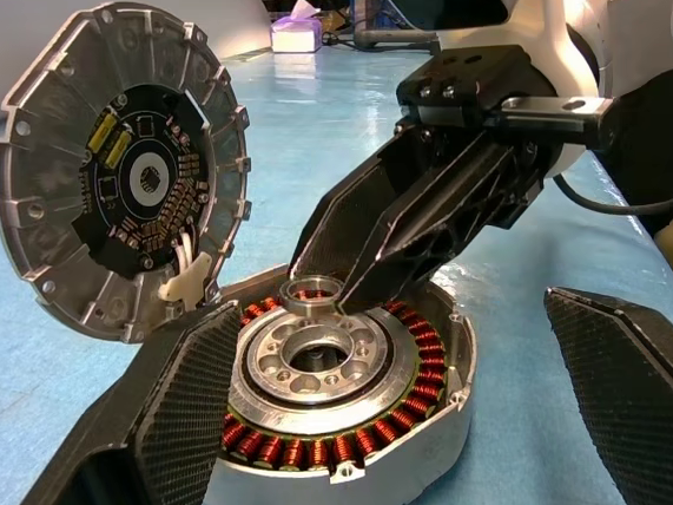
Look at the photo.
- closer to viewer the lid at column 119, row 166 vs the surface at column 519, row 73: the lid at column 119, row 166
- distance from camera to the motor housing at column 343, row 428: 11.9 centimetres
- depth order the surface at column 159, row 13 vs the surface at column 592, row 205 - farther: the surface at column 592, row 205
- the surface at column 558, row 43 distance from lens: 14.2 centimetres
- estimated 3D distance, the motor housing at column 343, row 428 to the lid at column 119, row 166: 8.9 centimetres
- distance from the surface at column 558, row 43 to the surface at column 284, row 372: 13.2 centimetres
